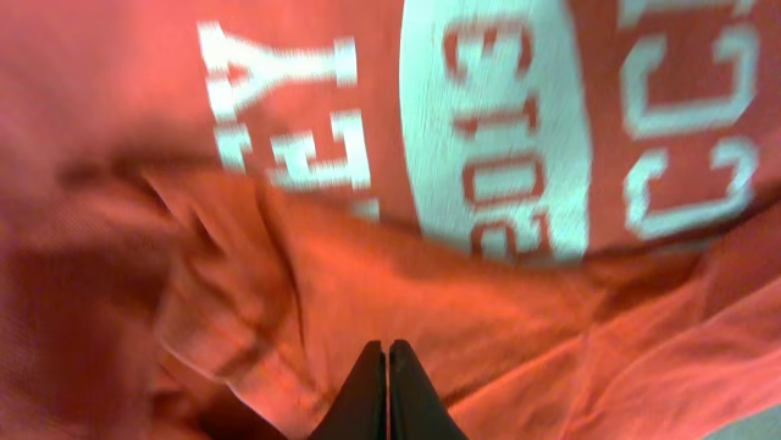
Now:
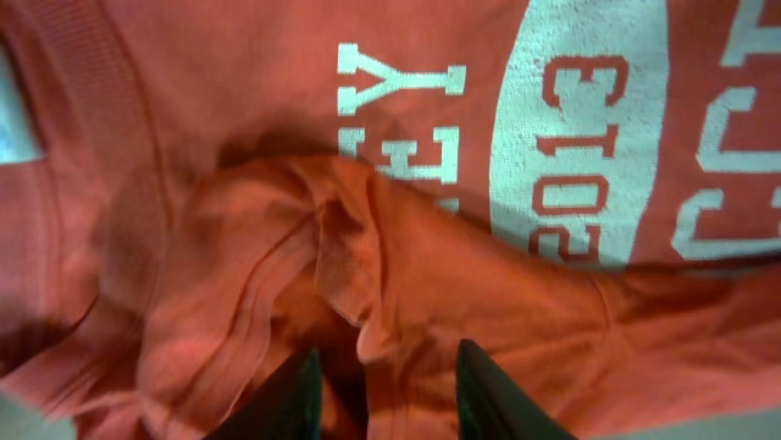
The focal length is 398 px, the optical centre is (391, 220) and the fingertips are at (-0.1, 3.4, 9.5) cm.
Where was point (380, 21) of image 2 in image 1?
[245, 2]
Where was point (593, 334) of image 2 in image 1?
[572, 342]
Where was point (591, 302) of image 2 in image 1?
[557, 302]
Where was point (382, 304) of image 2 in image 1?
[301, 352]
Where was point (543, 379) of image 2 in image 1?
[529, 414]
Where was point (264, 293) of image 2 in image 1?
[133, 357]
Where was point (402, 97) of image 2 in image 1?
[287, 88]
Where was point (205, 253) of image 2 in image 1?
[29, 310]
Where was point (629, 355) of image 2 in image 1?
[618, 360]
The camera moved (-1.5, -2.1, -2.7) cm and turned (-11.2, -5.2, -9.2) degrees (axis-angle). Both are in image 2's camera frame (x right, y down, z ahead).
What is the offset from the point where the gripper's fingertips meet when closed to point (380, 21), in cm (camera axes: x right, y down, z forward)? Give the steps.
Match in image 1: (245, 2)
Lens distortion: small
With the camera's turn undone = (245, 2) rotated by (11.2, 5.2, 9.2) degrees = (314, -126)
Disparity in y = -126 - 21 = -147 px
Pixels from centre = -126 - 220 = -346 px
Depth = (focal length * move down - pixels from centre * move ahead) / disparity = (398 * (-2.1) - (-346) * (-2.7)) / (-147) = (-835.8 - 934.2) / (-147) = -1770 / (-147) = 12.0 cm
Right of the camera = (x - centre x) * depth / focal length = (380 - 391) * 12.0 / 398 = -0.3 cm
Down from the camera = (y - centre y) * depth / focal length = (21 - 220) * 12.0 / 398 = -6.0 cm
From the fingertips = (right, down, depth) - fingertips = (-0.3, -6.0, 12.0) - (-0.1, 3.4, 9.5) = (-0.2, -9.4, 2.5) cm
Would closing now pinch that exact spot? no
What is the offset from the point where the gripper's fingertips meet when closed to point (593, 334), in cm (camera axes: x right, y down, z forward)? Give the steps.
Match in image 1: (572, 342)
Lens distortion: small
With the camera's turn undone = (572, 342) rotated by (11.2, 5.2, 9.2) degrees = (592, 294)
Disparity in y = 294 - 334 = -40 px
Pixels from centre = 294 - 220 = 74 px
Depth = (focal length * move down - pixels from centre * move ahead) / disparity = (398 * (-2.1) - 74 * (-2.7)) / (-40) = (-835.8 - (-199.8)) / (-40) = -636 / (-40) = 15.9 cm
Right of the camera = (x - centre x) * depth / focal length = (593 - 391) * 15.9 / 398 = 8.1 cm
Down from the camera = (y - centre y) * depth / focal length = (334 - 220) * 15.9 / 398 = 4.6 cm
From the fingertips = (right, down, depth) - fingertips = (8.1, 4.6, 15.9) - (-0.1, 3.4, 9.5) = (8.2, 1.2, 6.4) cm
Would closing now pinch that exact spot? no
